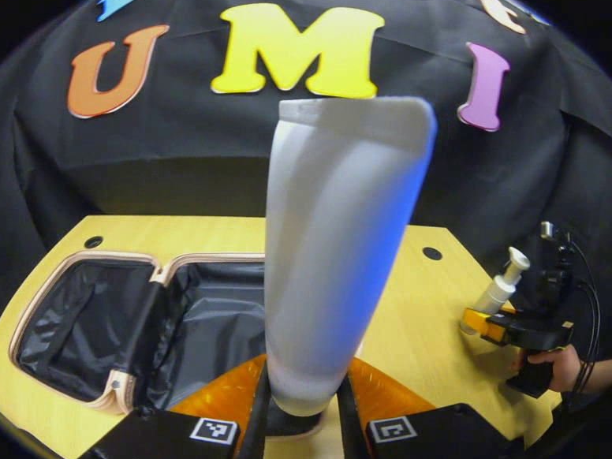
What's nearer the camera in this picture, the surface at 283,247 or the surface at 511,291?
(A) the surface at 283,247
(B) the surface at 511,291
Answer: A
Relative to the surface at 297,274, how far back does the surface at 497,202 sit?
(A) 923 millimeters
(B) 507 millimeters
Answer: B
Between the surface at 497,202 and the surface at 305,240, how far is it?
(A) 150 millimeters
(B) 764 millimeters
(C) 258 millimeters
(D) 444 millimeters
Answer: B
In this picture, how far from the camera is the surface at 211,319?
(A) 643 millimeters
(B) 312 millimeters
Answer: B
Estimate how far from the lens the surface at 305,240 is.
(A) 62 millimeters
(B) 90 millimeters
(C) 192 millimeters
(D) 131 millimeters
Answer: A
